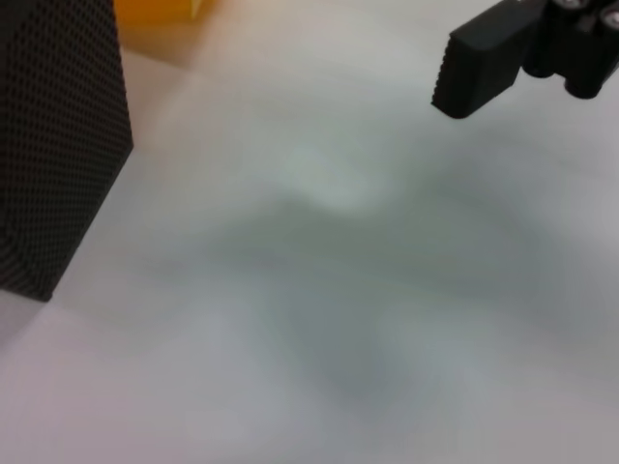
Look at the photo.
Euclidean distance the spot at [344, 101] to the pen holder at [48, 145] (centimeters): 13.7
spatial distance the spot at [18, 26] to the spot at [580, 136] (centimeters): 24.0
the spot at [604, 164] depth from viewpoint (centimeters): 27.1
distance from camera to the pen holder at [48, 145] (centimeters): 16.6
